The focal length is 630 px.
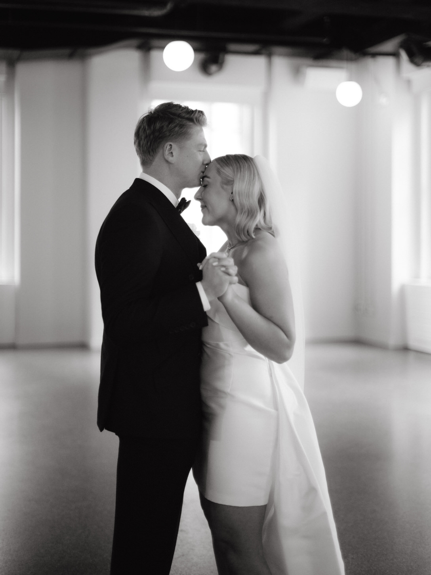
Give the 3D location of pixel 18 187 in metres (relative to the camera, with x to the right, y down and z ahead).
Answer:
(-2.60, -1.32, 8.34)

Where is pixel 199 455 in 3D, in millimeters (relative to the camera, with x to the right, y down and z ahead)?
(-52, 528, 1982)

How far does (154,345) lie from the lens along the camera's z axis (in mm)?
1772

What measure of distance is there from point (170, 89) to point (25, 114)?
1.95 metres

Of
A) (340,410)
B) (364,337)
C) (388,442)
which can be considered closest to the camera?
(388,442)

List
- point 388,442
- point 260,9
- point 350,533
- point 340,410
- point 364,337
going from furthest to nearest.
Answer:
point 364,337 → point 260,9 → point 340,410 → point 388,442 → point 350,533

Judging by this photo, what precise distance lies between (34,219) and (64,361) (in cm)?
215

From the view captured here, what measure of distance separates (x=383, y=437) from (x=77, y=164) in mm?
5716

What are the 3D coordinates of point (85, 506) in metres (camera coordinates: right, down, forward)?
(-0.67, 1.13, 3.25)

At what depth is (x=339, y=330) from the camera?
30.6ft

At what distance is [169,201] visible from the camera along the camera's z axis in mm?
1852

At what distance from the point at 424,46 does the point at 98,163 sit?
4.28 m

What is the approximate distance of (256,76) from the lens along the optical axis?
8633 millimetres

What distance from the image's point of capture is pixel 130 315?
5.39 ft

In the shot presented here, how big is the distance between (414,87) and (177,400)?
7806 mm

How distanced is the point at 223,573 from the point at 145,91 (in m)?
7.38

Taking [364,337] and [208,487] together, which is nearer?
[208,487]

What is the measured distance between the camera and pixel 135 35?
7555 millimetres

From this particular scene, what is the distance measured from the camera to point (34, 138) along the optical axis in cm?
837

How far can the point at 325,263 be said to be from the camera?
9219mm

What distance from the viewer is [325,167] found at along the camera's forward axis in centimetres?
913

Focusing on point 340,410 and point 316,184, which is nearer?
point 340,410

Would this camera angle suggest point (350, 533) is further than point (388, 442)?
No
